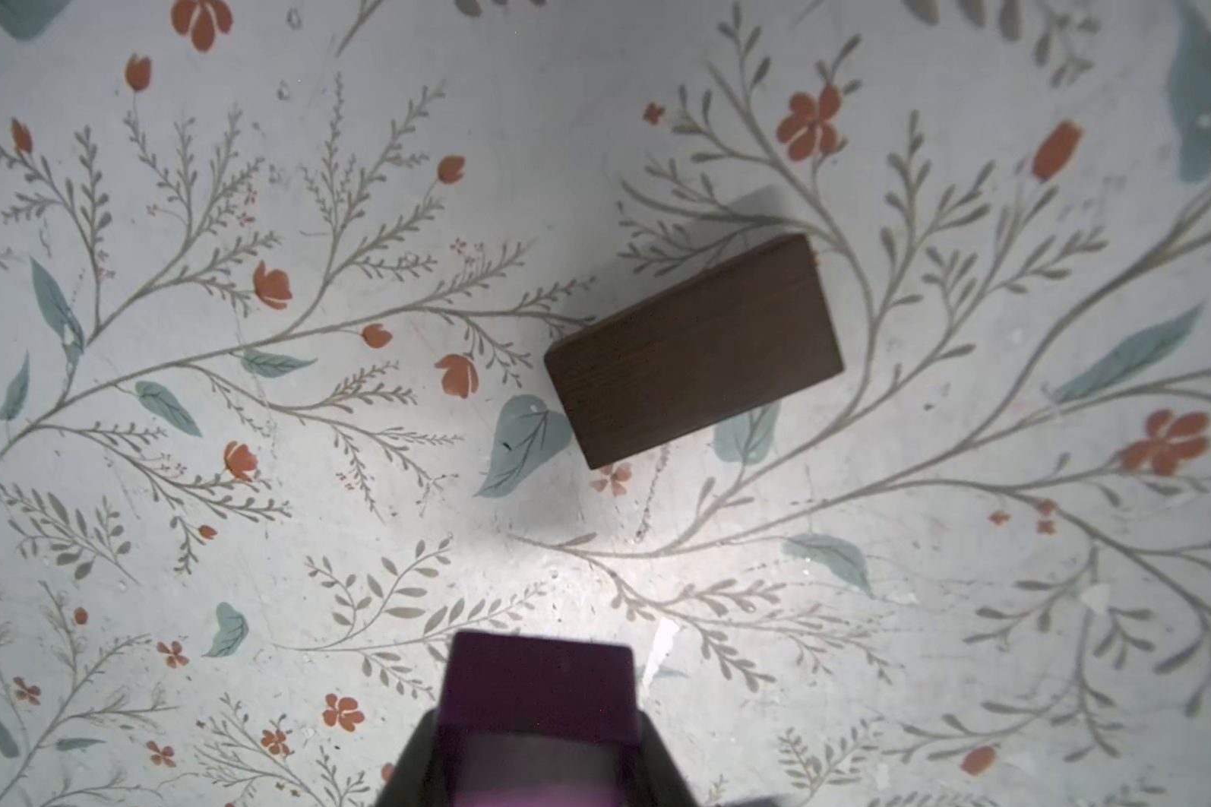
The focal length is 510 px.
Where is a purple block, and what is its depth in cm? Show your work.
Location: (535, 710)
Opposite edges: (443, 744), (621, 760)
Apparent size = sqrt((621 - 443)^2 + (760 - 744)^2) = 179 px
Physical size: about 2.6 cm
Distance = focal length * physical size / apparent size = 510 * 2.6 / 179 = 7.4 cm
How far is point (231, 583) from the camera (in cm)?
17.5
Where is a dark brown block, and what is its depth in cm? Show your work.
Location: (728, 340)
Opposite edges: (564, 408), (824, 299)
Apparent size = sqrt((824 - 564)^2 + (408 - 299)^2) = 282 px
Physical size: about 5.9 cm
Distance = focal length * physical size / apparent size = 510 * 5.9 / 282 = 10.7 cm
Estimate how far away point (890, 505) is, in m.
0.13
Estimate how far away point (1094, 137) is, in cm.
10.1
